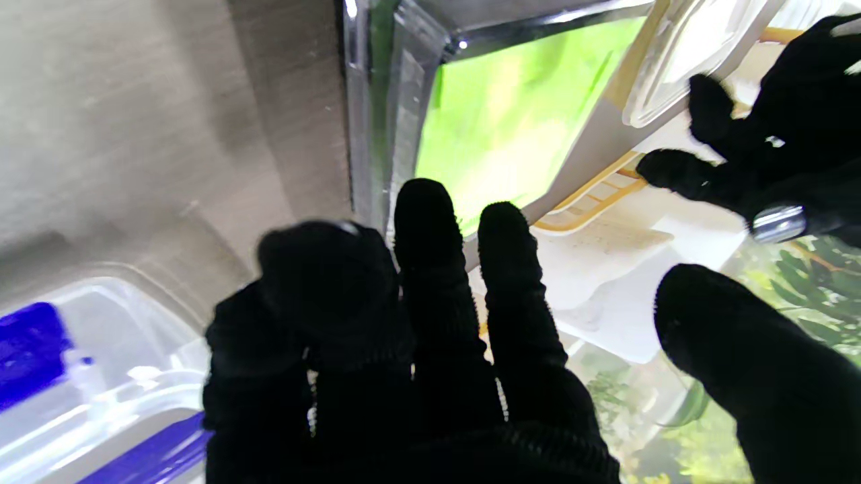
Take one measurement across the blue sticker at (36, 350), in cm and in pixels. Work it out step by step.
Real span ≈ 2.8 cm
Opposite edges: (36, 303), (36, 393)
Span in pixels = 393 - 303 = 90 px
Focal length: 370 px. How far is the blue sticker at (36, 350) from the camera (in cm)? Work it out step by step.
Depth = focal length * real span / span in pixels = 370 * 2.8 / 90 = 11.5 cm
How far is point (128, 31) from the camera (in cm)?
10.1
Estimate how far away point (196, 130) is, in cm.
13.1
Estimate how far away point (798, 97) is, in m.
0.16
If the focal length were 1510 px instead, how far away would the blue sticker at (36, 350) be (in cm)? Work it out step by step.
Depth = focal length * real span / span in pixels = 1510 * 2.8 / 90 = 47.0 cm
